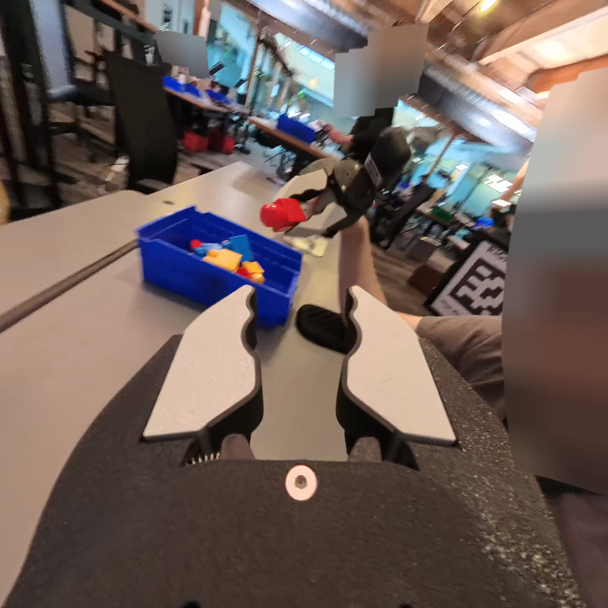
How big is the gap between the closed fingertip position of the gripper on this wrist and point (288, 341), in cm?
38.3

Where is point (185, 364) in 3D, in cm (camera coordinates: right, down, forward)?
(-3.7, 1.9, 8.0)

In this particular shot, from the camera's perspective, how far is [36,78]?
0.58 m

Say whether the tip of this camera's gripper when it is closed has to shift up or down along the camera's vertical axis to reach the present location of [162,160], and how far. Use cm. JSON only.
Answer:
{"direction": "up", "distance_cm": 73.0}

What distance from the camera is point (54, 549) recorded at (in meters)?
0.04

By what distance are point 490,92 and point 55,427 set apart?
6.88 m

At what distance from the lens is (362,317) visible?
0.339 feet

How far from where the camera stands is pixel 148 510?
45 mm

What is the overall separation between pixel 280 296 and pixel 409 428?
40.0 cm

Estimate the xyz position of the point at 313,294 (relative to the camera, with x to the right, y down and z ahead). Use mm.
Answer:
(27, -27, 712)

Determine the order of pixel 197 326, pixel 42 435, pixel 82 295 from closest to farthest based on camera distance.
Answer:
pixel 197 326 < pixel 42 435 < pixel 82 295

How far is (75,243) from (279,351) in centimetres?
44.0

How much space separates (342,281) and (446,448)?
43.8 cm

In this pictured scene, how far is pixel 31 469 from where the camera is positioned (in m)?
0.24

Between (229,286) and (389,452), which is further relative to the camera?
(229,286)

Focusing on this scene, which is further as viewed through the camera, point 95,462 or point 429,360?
point 429,360

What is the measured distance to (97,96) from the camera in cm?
226.1

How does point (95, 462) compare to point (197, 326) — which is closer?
point (95, 462)

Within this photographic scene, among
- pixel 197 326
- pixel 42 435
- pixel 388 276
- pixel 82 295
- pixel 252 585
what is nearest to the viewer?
pixel 252 585

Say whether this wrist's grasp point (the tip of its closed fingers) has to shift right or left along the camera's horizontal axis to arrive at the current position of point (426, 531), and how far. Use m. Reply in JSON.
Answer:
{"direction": "right", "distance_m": 0.022}

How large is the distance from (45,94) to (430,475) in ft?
3.26

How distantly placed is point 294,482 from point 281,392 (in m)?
0.38

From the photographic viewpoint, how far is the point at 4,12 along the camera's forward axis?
4.799 ft

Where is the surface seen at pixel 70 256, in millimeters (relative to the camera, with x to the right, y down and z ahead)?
(-418, -85, 457)

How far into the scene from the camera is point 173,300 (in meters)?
0.47

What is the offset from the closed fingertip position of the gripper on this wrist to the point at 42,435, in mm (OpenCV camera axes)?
(-263, 141, 114)

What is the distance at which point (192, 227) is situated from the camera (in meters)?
0.61
